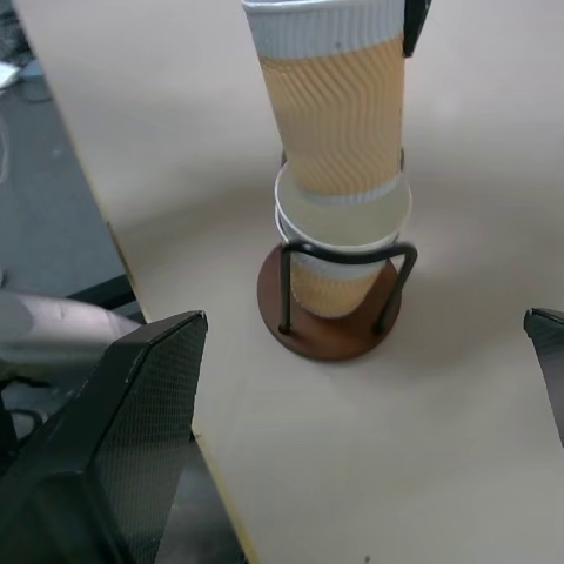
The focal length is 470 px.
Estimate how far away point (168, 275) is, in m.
0.339
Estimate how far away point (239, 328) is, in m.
0.321
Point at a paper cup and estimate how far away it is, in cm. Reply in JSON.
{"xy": [330, 53], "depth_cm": 15.3}
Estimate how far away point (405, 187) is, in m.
0.232
